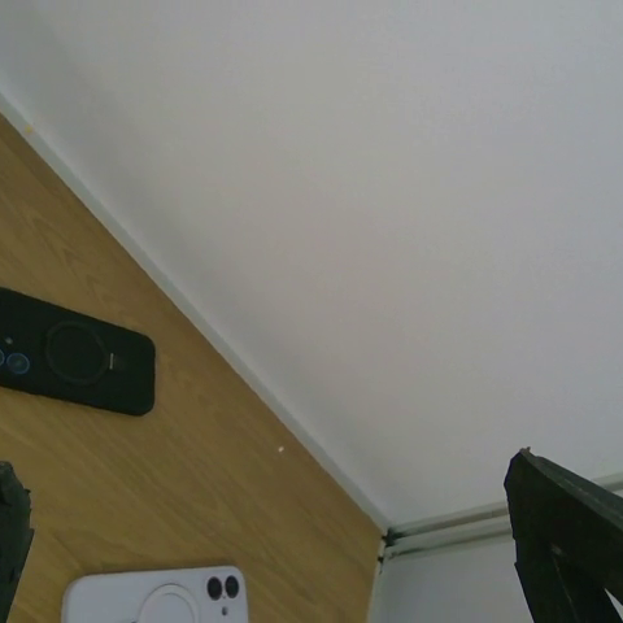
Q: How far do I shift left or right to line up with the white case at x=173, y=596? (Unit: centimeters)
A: 6.8 centimetres to the left
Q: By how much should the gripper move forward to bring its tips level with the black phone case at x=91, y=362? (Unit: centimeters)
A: 27.6 centimetres
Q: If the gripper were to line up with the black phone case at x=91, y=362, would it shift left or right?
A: left
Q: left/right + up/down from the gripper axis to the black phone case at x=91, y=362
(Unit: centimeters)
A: 14.0 centimetres to the left / 14.4 centimetres down
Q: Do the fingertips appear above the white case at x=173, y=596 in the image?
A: yes
